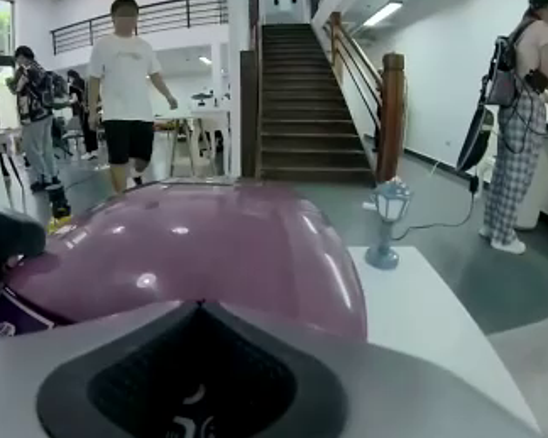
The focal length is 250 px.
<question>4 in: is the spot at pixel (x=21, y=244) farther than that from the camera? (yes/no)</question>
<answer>yes</answer>
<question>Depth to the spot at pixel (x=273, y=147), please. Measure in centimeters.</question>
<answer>288.1</answer>
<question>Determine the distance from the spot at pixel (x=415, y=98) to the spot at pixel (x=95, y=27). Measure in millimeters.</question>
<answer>8054</answer>
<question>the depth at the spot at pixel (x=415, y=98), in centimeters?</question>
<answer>384.3</answer>
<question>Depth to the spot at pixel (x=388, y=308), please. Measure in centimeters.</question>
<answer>47.9</answer>
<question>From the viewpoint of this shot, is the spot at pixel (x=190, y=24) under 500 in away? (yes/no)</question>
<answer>yes</answer>
